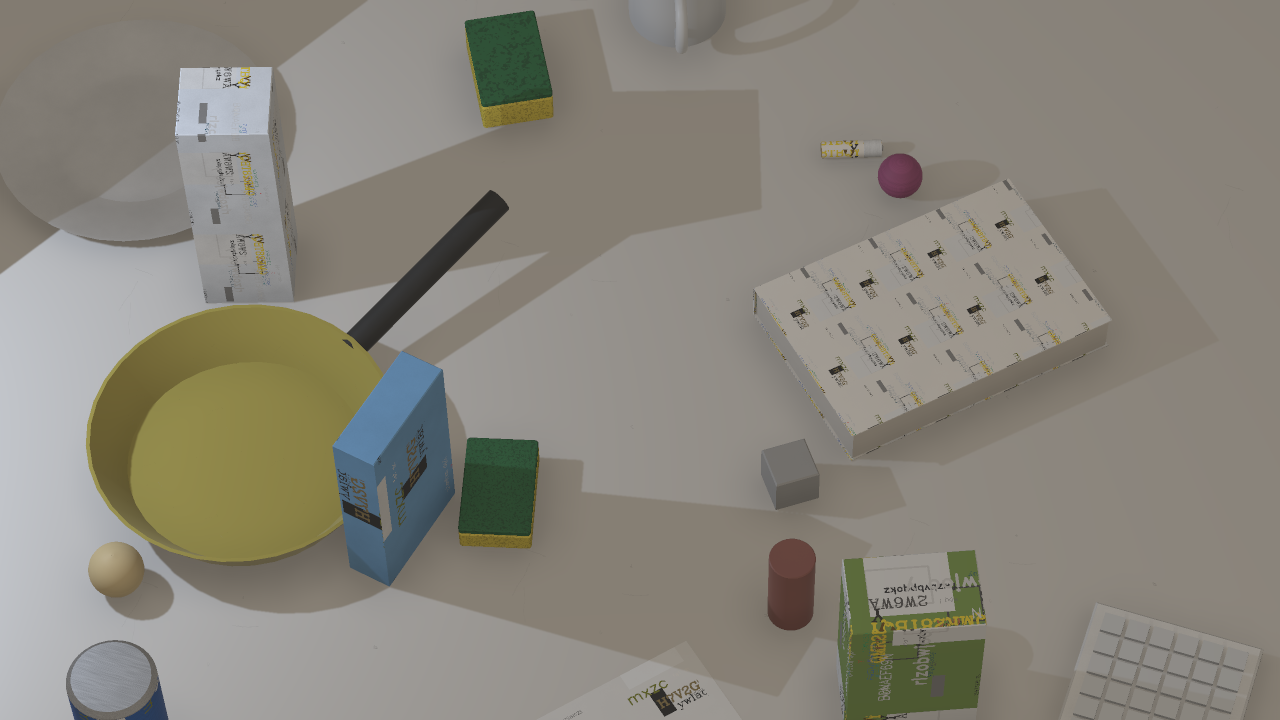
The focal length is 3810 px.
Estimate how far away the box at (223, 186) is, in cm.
304.1
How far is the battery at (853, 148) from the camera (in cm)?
312.3
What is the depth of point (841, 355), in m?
2.995
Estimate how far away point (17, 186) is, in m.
3.127
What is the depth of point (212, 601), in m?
2.915
